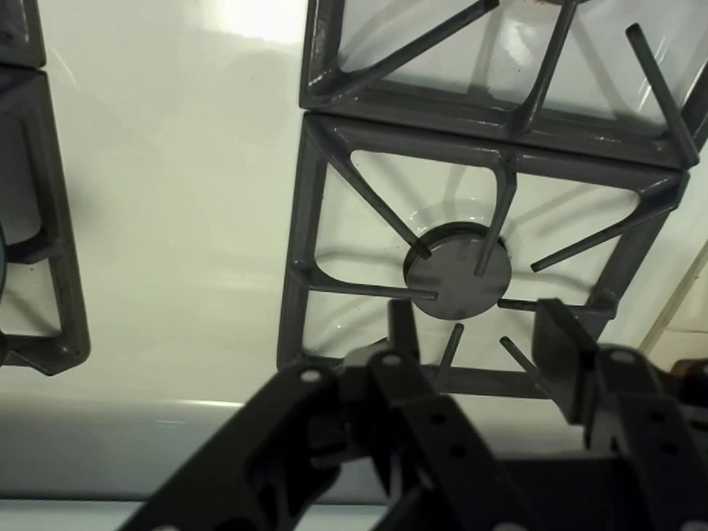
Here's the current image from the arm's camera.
- How far is point (32, 444) beyond the grate at (297, 279) as seen from the camera, in mm?
= 82
- Guess how far point (347, 226) is from the lens. (Unit: mm)
= 385
- camera to point (153, 330) distance pls
(Unit: mm)
= 418
